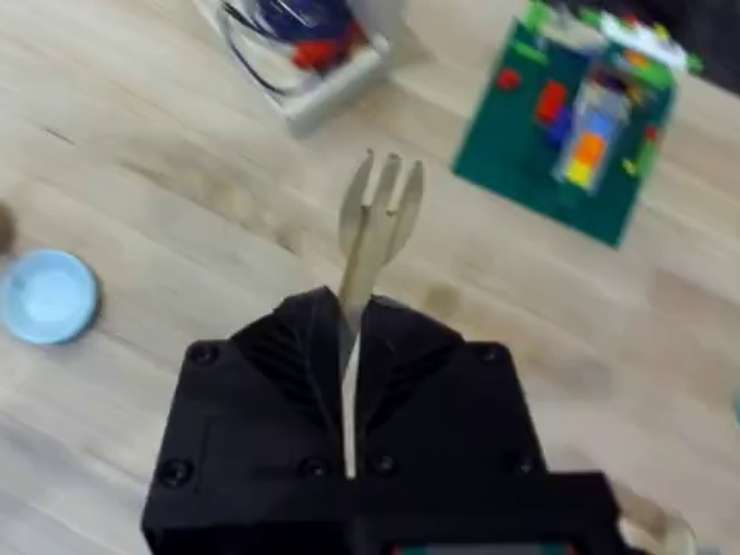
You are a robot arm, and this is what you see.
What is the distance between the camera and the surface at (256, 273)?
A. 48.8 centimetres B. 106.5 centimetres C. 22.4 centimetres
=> A
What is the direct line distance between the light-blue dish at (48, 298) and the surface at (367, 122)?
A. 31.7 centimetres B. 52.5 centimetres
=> A
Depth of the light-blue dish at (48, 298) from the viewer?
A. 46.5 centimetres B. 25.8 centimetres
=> A
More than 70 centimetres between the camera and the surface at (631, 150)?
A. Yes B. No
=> B
